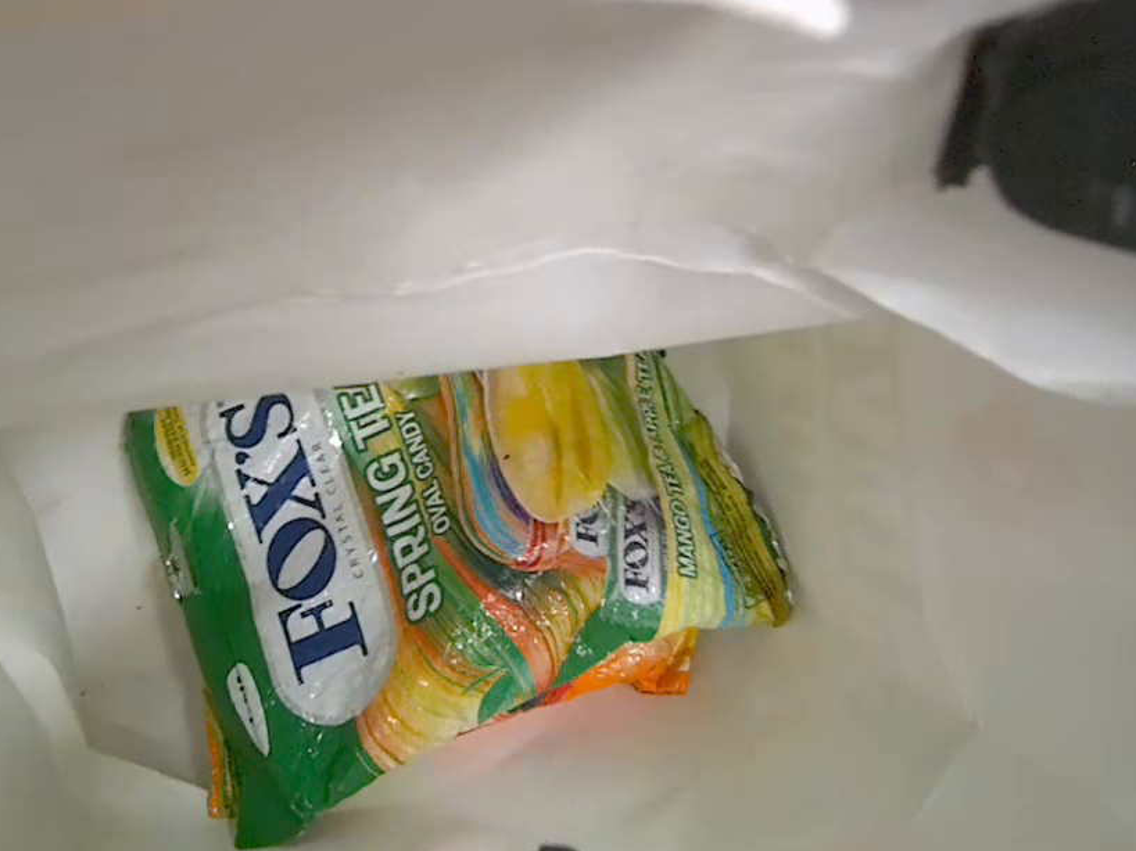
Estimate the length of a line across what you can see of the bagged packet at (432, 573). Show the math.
True size ≈ 16.1 cm
Edges: (190, 631), (753, 497)
Size in the image = √((753 − 190)² + (631 − 497)²) = 579 px
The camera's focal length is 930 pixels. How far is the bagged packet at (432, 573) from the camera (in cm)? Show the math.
Distance from the camera = focal length × true size / size in the image = 930 × 16.1 / 579 = 25.9 cm
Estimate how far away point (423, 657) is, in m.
0.24
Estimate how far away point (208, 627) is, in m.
0.25
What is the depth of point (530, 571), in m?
0.25
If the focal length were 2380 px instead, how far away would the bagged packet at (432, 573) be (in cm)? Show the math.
Distance from the camera = focal length × true size / size in the image = 2380 × 16.1 / 579 = 66.2 cm
